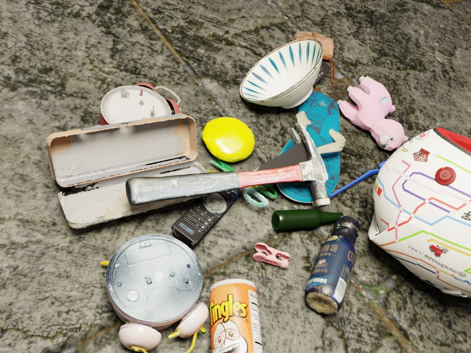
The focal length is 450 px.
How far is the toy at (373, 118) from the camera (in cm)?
92.0
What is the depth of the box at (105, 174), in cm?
64.1
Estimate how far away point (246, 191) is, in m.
0.726
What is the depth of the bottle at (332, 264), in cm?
67.6
